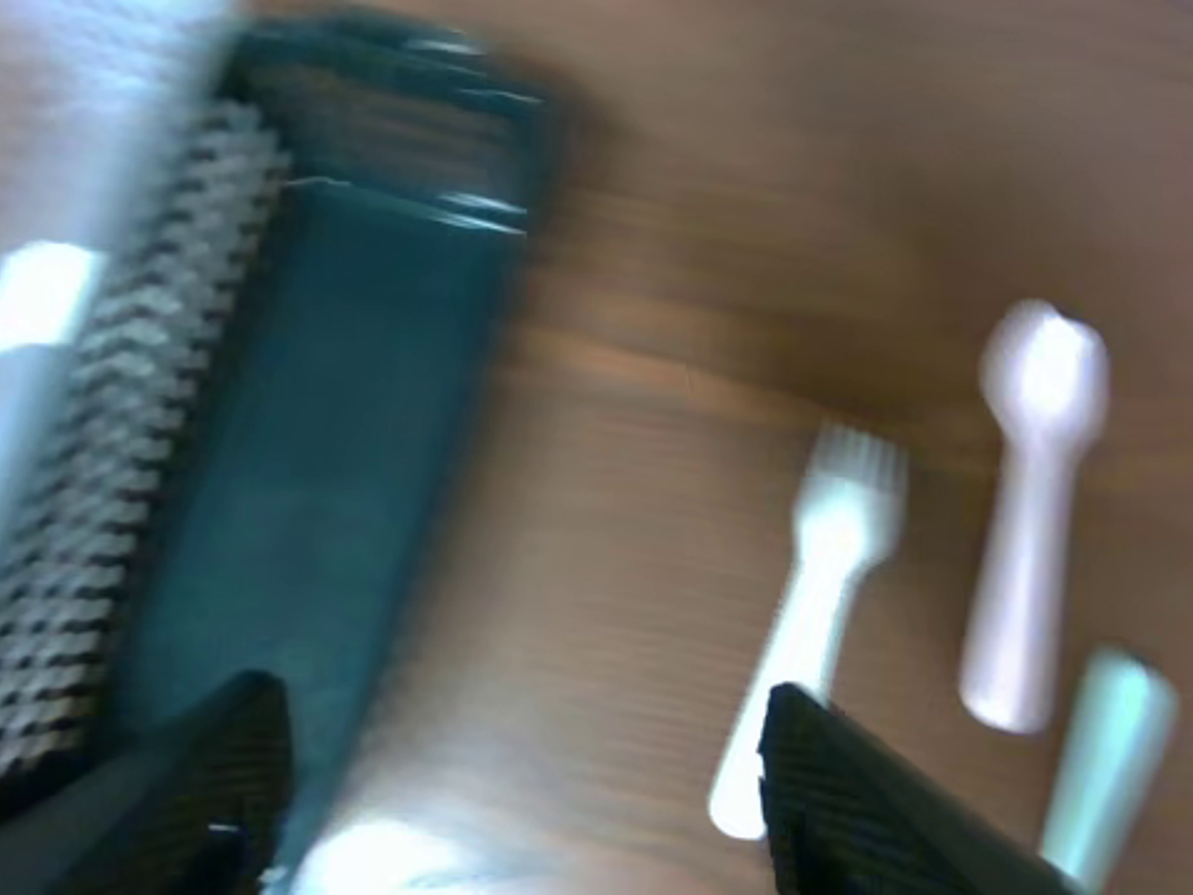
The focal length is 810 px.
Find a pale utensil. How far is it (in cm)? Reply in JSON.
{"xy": [1042, 374], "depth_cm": 31.5}
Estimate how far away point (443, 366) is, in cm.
33.4
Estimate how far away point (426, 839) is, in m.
0.303
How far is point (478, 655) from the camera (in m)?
0.315
